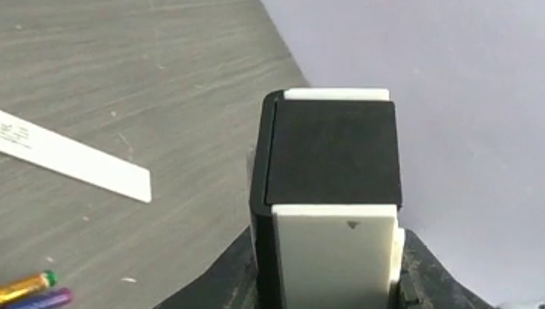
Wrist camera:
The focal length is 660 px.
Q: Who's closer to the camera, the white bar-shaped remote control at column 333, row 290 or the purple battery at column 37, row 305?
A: The white bar-shaped remote control
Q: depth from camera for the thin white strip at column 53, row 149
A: 0.460 m
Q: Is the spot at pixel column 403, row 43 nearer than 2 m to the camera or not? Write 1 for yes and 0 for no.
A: 1
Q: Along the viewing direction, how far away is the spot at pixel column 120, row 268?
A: 0.459 m
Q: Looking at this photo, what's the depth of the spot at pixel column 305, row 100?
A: 0.110 m
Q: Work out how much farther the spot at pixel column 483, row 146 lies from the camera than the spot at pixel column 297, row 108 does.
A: 0.700 m
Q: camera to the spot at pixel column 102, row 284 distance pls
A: 0.441 m
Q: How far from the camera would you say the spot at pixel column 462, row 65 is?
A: 0.796 m
